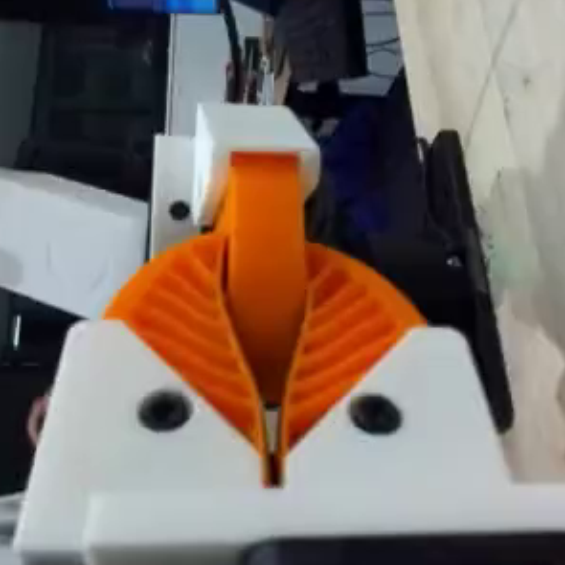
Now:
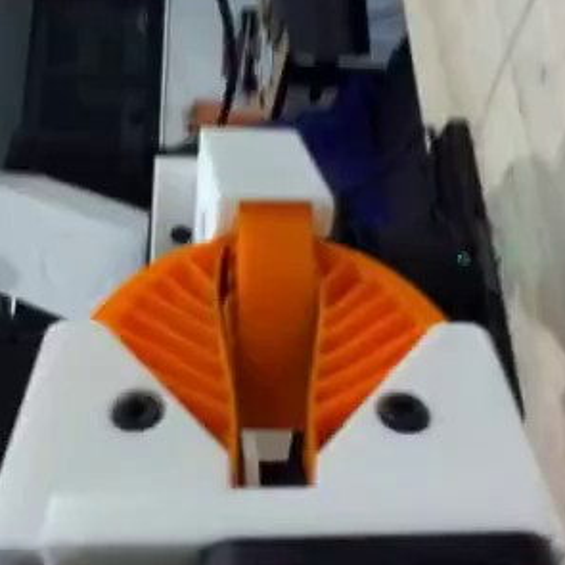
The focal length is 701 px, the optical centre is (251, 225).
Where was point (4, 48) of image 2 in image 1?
[11, 79]
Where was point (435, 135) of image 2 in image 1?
[427, 145]
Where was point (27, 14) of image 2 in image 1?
[35, 45]
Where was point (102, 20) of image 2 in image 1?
[108, 51]
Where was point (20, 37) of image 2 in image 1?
[27, 68]
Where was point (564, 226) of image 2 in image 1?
[548, 225]
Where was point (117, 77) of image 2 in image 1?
[122, 107]
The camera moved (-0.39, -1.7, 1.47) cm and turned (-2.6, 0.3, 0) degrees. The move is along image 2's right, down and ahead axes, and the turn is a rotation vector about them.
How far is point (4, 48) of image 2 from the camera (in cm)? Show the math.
Match in image 1: (11, 79)
Lens distortion: small
With the camera's turn undone = (11, 79) rotated by (2.6, -0.3, 0) degrees = (4, 45)
Shift in y = 45 - 48 = -3 px, too small to triangulate
Depth: about 355.6 cm
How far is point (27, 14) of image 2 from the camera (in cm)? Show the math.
Match in image 1: (35, 45)
Lens distortion: small
With the camera's turn undone = (35, 45) rotated by (2.6, -0.3, 0) degrees = (28, 10)
Shift in y = 10 - 14 = -4 px, too small to triangulate
Depth: about 358.7 cm
